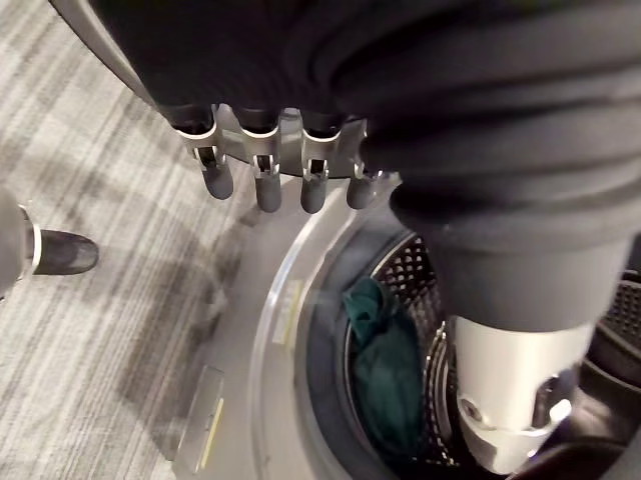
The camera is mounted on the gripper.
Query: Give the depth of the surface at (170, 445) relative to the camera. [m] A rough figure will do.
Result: The depth is 0.51 m.
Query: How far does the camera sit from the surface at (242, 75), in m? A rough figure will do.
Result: I'd estimate 0.07 m.
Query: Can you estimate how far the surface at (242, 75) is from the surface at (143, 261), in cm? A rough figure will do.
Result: About 55 cm, straight-line.
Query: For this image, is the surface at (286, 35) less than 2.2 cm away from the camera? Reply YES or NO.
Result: NO
